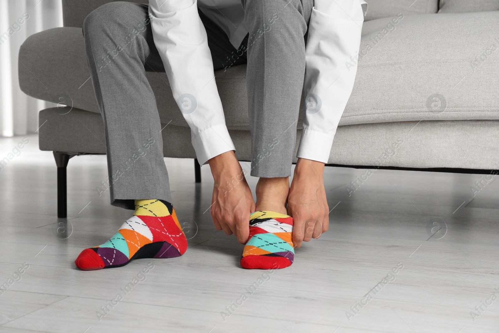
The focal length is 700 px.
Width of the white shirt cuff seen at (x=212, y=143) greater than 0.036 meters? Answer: yes
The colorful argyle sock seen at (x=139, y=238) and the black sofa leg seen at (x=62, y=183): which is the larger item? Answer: the colorful argyle sock
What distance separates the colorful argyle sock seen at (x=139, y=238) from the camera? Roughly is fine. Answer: 1.5 meters
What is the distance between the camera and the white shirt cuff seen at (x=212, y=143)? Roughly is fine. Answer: 1.5 meters
